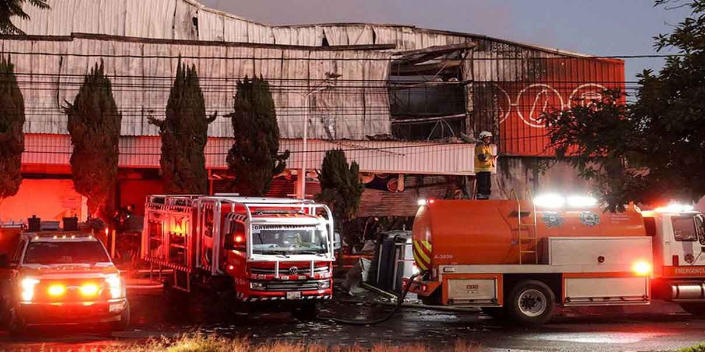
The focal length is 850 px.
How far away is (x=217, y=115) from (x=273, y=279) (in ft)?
72.0

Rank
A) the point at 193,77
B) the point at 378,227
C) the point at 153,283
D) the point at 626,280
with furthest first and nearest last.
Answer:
the point at 378,227 → the point at 193,77 → the point at 153,283 → the point at 626,280

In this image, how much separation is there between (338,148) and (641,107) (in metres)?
29.0

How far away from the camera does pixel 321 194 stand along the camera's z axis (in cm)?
3534

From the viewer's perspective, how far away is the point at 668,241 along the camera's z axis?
70.5 ft

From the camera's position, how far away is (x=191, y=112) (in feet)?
118

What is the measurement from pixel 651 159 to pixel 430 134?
33.5 meters

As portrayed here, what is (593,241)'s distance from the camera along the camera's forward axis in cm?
2078

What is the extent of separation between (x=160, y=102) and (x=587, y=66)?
24354 millimetres

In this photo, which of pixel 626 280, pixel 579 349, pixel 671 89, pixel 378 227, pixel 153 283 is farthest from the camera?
pixel 378 227

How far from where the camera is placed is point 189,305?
23.2 m

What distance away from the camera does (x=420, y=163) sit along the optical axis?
42094 mm

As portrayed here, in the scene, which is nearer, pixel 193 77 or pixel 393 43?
pixel 193 77

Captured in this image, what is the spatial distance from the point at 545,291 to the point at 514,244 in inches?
53.4

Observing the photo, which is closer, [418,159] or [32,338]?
[32,338]

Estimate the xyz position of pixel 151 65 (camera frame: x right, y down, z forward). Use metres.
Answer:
(-10.17, -5.59, 42.72)

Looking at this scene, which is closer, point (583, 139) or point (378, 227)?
point (583, 139)

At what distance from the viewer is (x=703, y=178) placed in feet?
36.9

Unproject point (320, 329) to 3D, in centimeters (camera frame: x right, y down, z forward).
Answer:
(-74, 350, 1933)

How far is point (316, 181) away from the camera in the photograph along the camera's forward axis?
42594mm

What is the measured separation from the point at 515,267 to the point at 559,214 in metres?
1.92

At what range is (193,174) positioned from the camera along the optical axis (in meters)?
35.7

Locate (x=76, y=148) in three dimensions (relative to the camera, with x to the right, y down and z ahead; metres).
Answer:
(-11.58, -1.17, 35.41)
